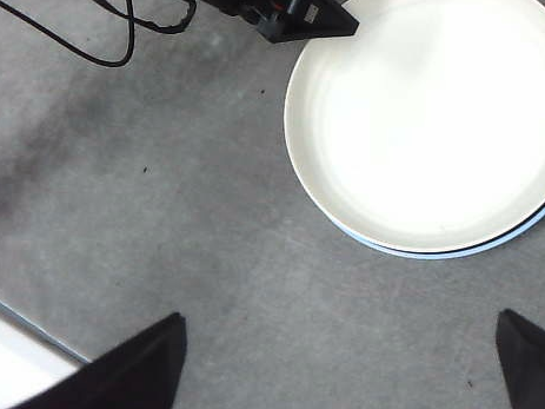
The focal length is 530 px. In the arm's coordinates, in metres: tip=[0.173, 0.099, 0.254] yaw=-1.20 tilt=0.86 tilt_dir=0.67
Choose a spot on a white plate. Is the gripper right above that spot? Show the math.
White plate: pixel (434, 123)
Going straight down, the gripper lands at: (463, 408)
Gap right in the picture ≈ 0.000 m
Gap up in the picture ≈ 0.195 m
Picture right, in the arm's axes = (cos(yaw), sin(yaw)) = (cos(-1.20), sin(-1.20)) = (0.362, -0.932)
Picture up, in the arm's axes = (-sin(yaw), cos(yaw)) = (0.932, 0.362)
Move = gap right × picture right + gap up × picture up = 0.000 × (0.362, -0.932) + 0.195 × (0.932, 0.362) = (0.182, 0.071) m
Target = tip + move = (0.173, 0.099) + (0.182, 0.071) = (0.355, 0.170) m
Length of the move = √(0.182² + 0.071²) = 0.195 m
Lined up (within 0.02 m)? 0.195 ≥ 0.02, so no
